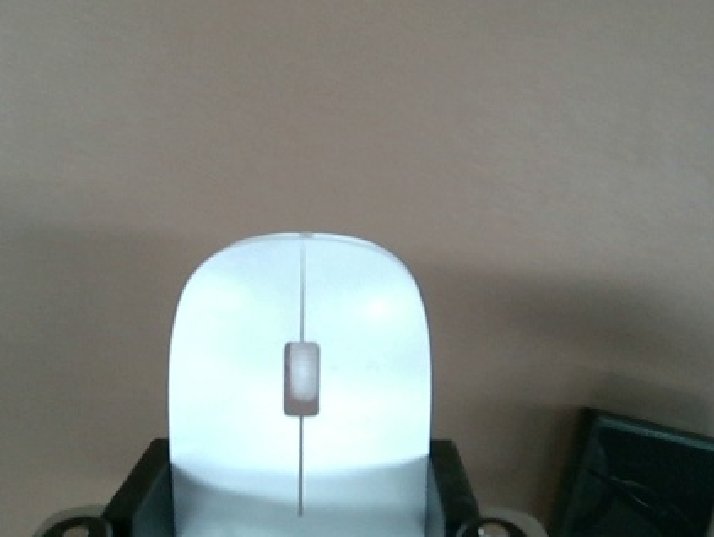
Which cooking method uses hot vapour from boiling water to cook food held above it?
That method is called steaming.
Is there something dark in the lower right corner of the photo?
Yes, there is a dark, angular object in the lower right corner.
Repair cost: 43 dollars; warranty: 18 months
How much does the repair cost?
The repair costs 43 dollars.
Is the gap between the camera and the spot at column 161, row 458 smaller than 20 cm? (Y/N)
Y
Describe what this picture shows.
A white computer mouse with a grey scroll wheel sits between black gripper parts, with a dark, angular object off to the right.
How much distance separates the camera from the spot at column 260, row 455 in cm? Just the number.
13.7
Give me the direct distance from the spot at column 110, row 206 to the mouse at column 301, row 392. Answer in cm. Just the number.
18.9
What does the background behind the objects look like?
It is a plain, brownish-beige surface with some soft shadows across it.
